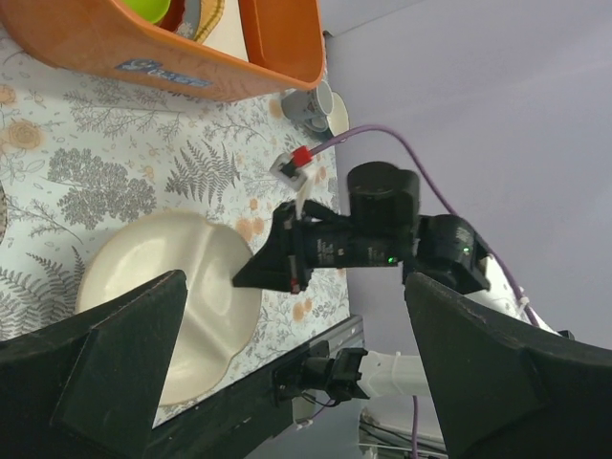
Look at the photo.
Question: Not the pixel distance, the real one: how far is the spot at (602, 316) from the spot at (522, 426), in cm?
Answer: Approximately 84.9 centimeters.

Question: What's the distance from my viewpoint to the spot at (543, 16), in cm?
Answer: Approximately 74.2 centimeters.

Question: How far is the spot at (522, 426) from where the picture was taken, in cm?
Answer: Approximately 7.2 centimeters.

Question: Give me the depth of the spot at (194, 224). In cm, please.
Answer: Approximately 41.8 centimeters.

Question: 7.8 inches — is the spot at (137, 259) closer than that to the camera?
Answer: No.

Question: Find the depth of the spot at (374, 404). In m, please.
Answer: Approximately 0.983 meters.

